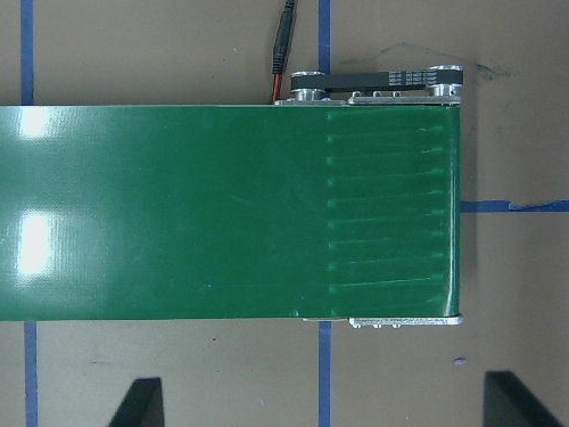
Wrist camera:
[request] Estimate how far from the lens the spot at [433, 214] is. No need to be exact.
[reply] Maybe 15 inches.
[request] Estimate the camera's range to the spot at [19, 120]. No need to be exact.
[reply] Depth: 14 inches.
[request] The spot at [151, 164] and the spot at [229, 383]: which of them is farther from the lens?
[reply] My answer is the spot at [229, 383].
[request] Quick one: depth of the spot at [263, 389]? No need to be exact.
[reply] I'd say 17 inches.
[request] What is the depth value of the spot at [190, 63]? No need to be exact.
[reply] Estimated at 17 inches.
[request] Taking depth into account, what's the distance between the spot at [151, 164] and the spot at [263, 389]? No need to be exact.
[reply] Best guess: 8 inches.
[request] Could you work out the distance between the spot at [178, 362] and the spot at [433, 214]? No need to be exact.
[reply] Straight line: 9 inches.
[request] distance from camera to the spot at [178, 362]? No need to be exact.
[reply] Its depth is about 17 inches.
